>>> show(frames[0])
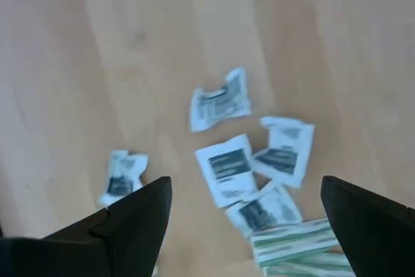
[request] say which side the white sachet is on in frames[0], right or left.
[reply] left
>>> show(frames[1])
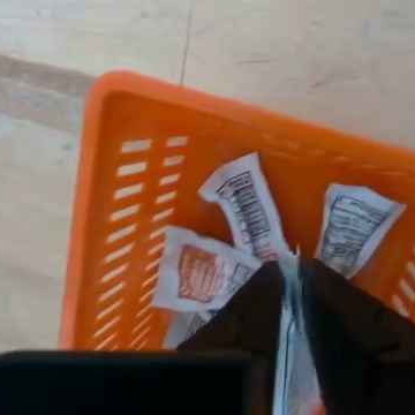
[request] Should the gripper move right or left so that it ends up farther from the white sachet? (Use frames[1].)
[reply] left
